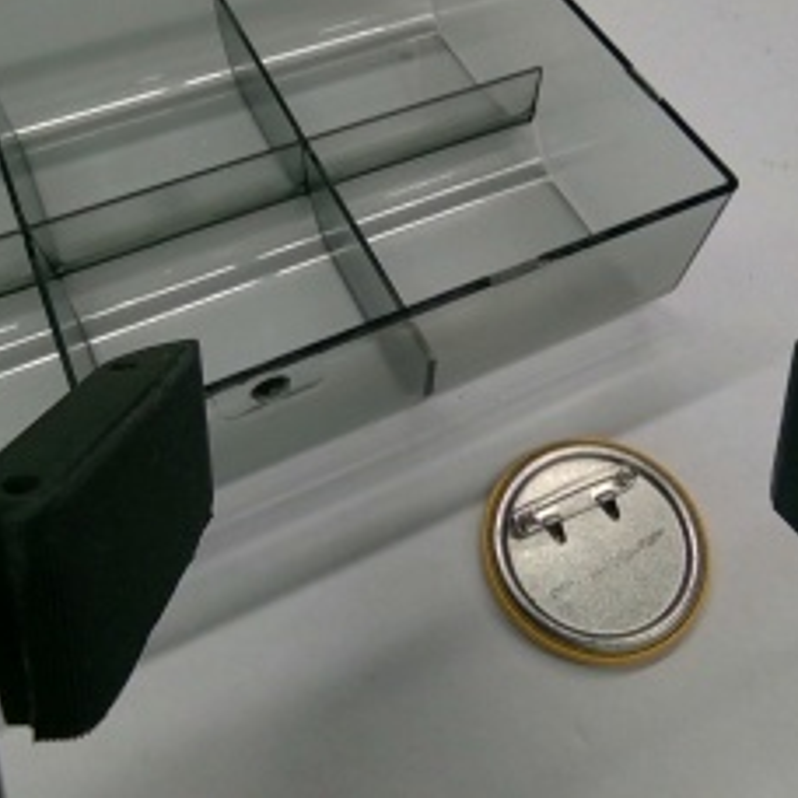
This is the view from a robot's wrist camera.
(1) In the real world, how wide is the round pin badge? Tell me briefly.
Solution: roughly 42 mm
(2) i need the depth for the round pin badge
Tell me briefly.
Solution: That's 147 mm.
